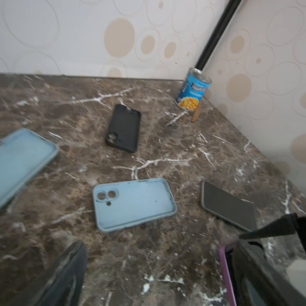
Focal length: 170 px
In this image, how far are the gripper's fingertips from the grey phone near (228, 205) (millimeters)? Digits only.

346

